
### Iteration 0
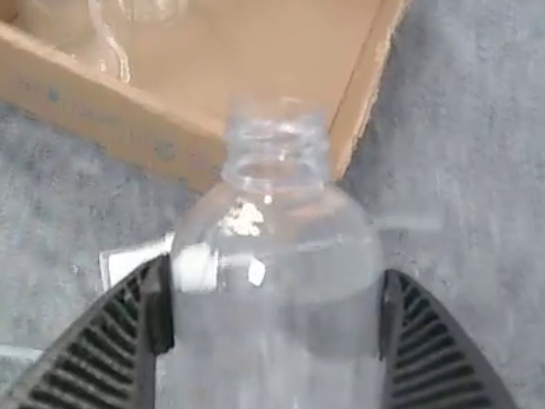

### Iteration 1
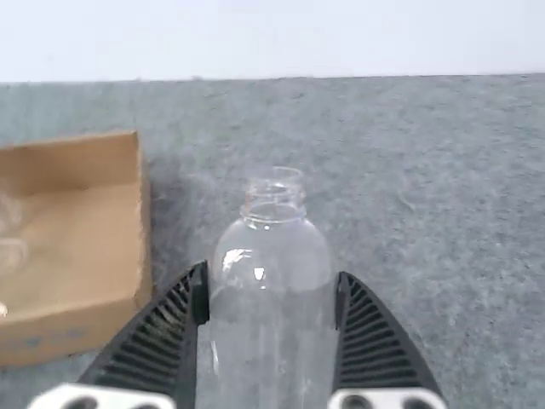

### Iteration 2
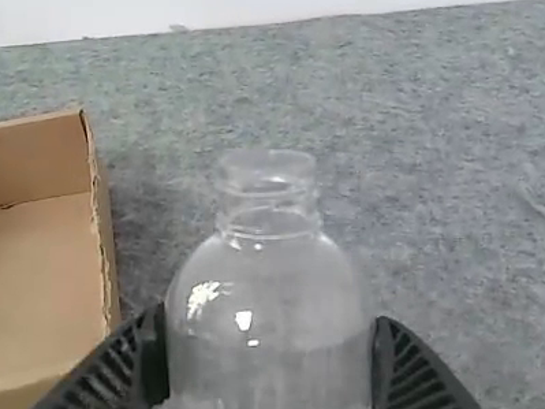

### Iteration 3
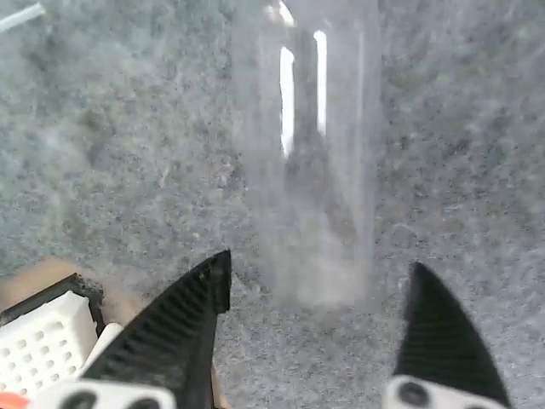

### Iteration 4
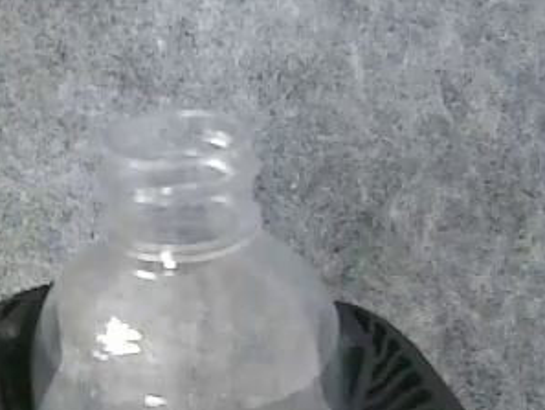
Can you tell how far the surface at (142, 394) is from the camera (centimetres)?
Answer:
11.8 centimetres
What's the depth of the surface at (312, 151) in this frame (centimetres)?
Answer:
19.9 centimetres
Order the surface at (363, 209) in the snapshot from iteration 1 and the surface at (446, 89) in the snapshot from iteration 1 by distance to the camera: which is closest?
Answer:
The surface at (363, 209) in the snapshot from iteration 1
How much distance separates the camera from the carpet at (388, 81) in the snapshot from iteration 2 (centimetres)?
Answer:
41.0 centimetres
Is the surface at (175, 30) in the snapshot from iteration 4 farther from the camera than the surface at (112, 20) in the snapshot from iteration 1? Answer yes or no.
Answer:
No
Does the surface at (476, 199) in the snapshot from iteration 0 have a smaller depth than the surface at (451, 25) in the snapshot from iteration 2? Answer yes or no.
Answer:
Yes
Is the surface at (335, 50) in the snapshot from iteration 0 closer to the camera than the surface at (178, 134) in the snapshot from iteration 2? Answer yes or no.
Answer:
Yes
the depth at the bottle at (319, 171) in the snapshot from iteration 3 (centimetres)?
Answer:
15.9 centimetres
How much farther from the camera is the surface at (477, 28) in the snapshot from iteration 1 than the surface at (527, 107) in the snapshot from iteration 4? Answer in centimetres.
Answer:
25.9 centimetres
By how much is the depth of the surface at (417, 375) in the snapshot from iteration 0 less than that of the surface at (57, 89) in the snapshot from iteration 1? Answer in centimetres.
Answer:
35.2 centimetres
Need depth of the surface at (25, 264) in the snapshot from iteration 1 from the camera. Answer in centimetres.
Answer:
28.9 centimetres
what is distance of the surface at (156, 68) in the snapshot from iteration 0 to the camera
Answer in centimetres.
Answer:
28.7 centimetres
